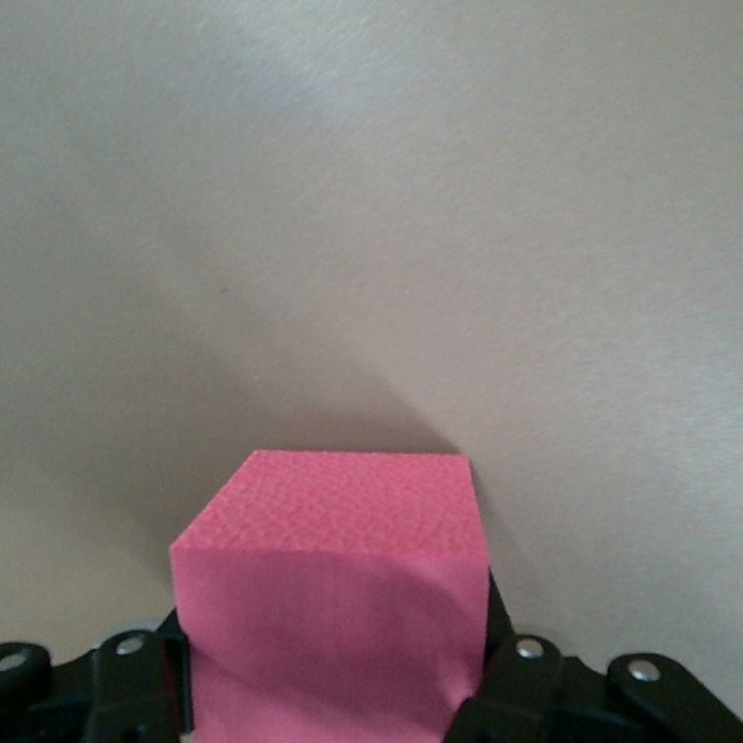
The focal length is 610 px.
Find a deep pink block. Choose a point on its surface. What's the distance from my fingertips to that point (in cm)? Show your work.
Where the fingertips would meet: at (350, 607), depth ≈ 16.4 cm
Deep pink block: at (329, 574), depth ≈ 11.0 cm
Forward = object depth − fingertip depth = 11.0 − 16.4 = -5.4 cm
Right of the fingertips ≈ 0.0 cm
Down from the fingertips ≈ -2.7 cm
Straight-line distance = √(forward² + right² + down²) = √((-5.4)² + 0.0² + (-2.7)²) = 6.0 cm
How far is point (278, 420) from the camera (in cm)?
17.2
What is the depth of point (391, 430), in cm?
17.0
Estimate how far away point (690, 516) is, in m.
0.167
